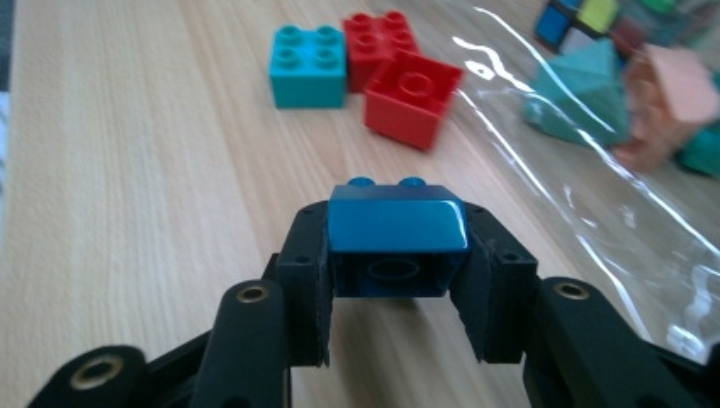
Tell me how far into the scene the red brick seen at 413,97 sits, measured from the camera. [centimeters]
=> It's about 14.3 cm away.
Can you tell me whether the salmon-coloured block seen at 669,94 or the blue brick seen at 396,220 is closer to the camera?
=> Looks like the blue brick.
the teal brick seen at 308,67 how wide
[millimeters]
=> Something like 32 mm.
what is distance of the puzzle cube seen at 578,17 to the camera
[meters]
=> About 0.175 m.
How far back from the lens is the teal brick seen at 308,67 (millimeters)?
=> Depth: 154 mm.
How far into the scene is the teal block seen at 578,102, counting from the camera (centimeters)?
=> Approximately 14.7 cm.
